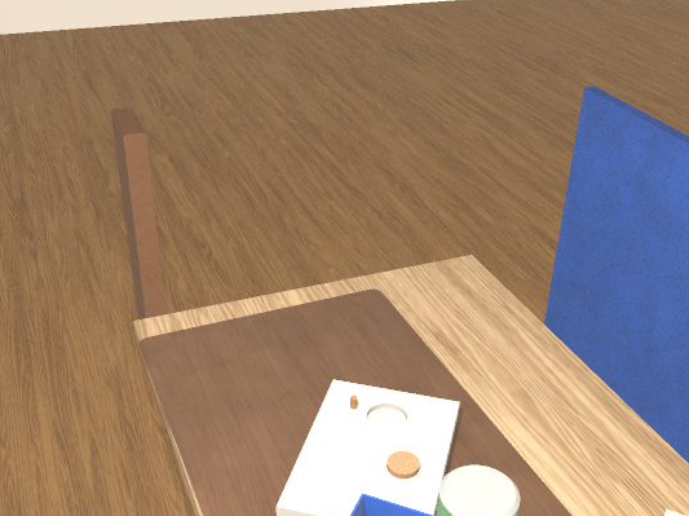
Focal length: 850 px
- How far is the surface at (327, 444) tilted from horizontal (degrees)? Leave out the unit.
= 0
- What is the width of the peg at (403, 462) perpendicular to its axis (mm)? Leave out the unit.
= 36
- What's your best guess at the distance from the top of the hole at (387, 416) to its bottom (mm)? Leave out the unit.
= 7
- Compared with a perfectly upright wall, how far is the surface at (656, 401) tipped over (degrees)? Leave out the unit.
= 0
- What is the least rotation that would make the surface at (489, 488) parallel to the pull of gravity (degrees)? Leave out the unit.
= 90
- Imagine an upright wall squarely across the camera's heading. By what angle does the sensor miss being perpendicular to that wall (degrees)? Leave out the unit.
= 60
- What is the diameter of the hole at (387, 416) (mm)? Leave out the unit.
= 48
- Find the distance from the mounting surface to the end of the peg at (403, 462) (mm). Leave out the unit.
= 7
